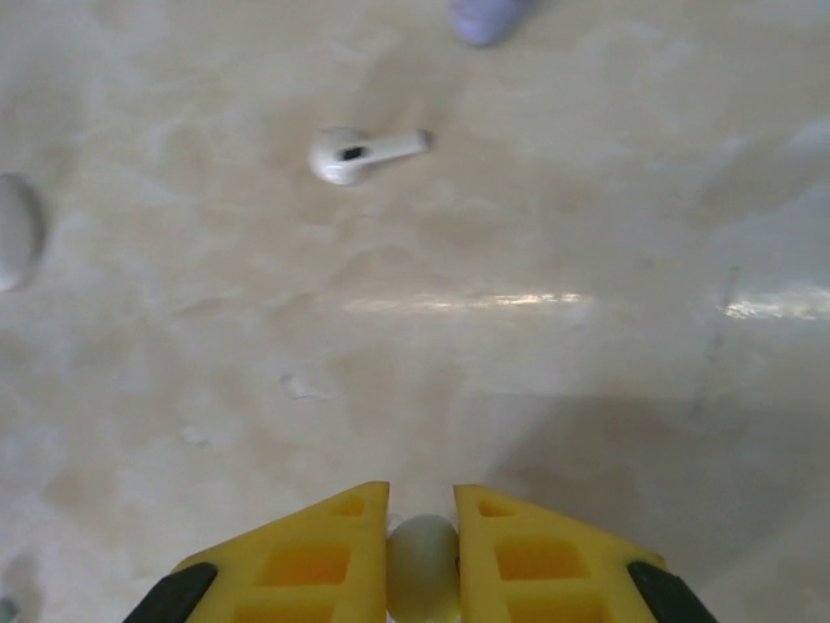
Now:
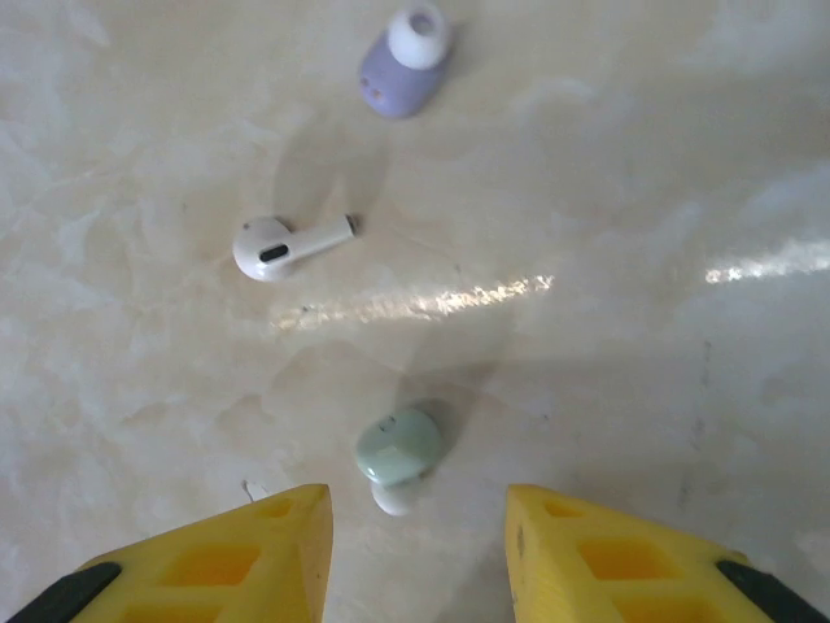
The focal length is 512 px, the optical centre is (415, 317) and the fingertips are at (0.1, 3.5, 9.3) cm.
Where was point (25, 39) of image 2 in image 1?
out of view
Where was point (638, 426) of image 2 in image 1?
[662, 338]
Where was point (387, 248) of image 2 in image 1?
[453, 164]
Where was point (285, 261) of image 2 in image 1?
[361, 162]
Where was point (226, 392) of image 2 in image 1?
[282, 290]
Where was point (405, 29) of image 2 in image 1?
out of view
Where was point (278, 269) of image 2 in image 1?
[352, 171]
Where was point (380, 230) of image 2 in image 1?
[449, 146]
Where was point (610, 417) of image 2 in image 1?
[637, 328]
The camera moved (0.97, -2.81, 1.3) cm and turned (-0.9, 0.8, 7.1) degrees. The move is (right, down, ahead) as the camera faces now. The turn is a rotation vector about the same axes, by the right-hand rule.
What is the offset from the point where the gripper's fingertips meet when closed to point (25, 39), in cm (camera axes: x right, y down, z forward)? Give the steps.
In image 1: out of view, so can't triangulate
Depth by eye ≈ 16.2 cm
Right of the camera ≈ -12.5 cm
Down from the camera ≈ -8.9 cm
Offset = (right, down, depth) - fingertips = (-12.5, -8.9, 16.2) - (0.1, 3.5, 9.3) = (-12.6, -12.4, 6.9) cm
Would closing now pinch that exact spot? no
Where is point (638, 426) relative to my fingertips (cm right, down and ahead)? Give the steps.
In image 1: (662, 338)
Lens distortion: small
Without the rotation = (662, 338) rotated by (0.9, -0.8, -7.1) degrees = (653, 300)
Parallax in y = 300 - 426 = -126 px
Pixels from centre = 300 - 317 = -17 px
Depth = (focal length * move down - pixels from centre * move ahead) / parallax = (512 * (-2.81) - (-17) * 1.3) / (-126) = (-1438.72 - (-22.1)) / (-126) = -1416.62 / (-126) = 11.2 cm
Right of the camera = (x - centre x) * depth / focal length = (638 - 415) * 11.2 / 512 = 4.9 cm
Down from the camera = (y - centre y) * depth / focal length = (426 - 317) * 11.2 / 512 = 2.4 cm
Offset = (right, down, depth) - fingertips = (4.9, 2.4, 11.2) - (0.1, 3.5, 9.3) = (4.8, -1.1, 1.9) cm
Would closing now pinch that exact spot? no
